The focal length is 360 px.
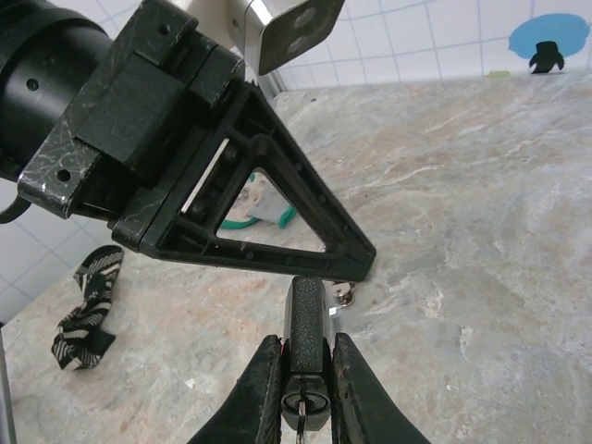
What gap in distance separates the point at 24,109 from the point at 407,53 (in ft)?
2.039

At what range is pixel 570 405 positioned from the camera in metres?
0.210

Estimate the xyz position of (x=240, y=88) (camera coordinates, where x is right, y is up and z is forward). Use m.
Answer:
(-0.019, 0.044, 0.120)

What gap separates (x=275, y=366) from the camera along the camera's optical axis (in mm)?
75

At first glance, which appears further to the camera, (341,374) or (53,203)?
(53,203)

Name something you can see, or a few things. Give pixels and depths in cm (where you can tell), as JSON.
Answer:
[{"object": "key", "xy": [302, 417]}, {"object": "silvery shackle", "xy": [344, 294], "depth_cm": 32.9}, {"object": "black padlock", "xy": [305, 310], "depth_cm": 9.0}]

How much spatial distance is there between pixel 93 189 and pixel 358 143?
18.16 inches

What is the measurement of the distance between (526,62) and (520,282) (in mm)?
384

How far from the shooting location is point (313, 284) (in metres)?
0.096

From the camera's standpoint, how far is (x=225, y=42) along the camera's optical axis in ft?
0.529

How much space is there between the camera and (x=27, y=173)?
0.093m

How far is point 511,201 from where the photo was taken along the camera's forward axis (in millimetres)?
335

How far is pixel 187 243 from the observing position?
122 mm

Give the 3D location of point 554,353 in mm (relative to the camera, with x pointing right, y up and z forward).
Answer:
(166, -85, 232)

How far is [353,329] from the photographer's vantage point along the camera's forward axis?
30.8 cm

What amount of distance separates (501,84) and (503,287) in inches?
13.07

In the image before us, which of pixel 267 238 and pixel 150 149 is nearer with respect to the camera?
pixel 150 149
